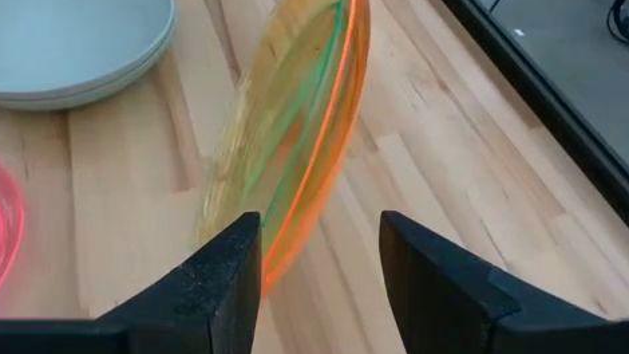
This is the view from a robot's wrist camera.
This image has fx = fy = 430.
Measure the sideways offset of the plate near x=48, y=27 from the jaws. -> 0.222 m to the left.
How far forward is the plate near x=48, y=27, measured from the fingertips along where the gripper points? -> Around 0.305 m.
